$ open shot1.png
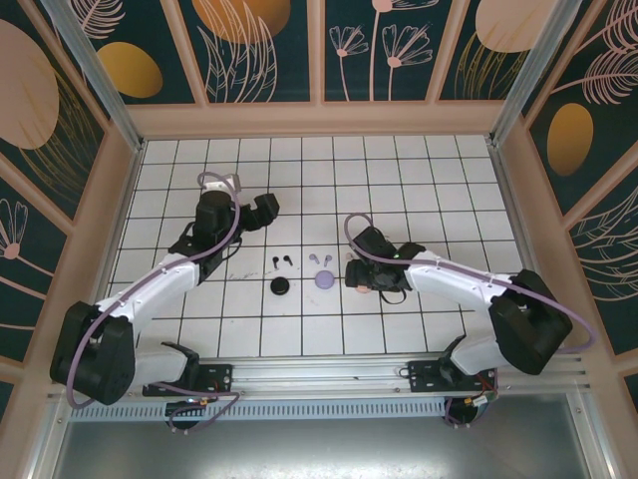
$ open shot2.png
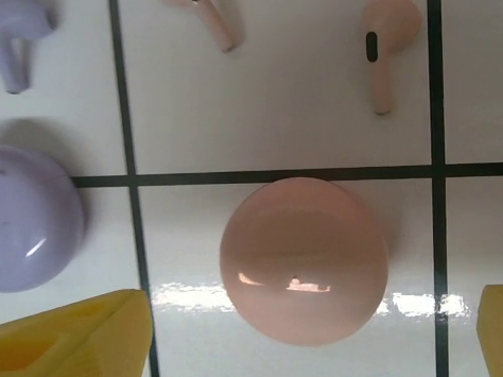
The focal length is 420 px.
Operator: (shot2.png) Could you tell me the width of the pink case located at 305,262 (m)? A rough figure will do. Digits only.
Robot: 0.05
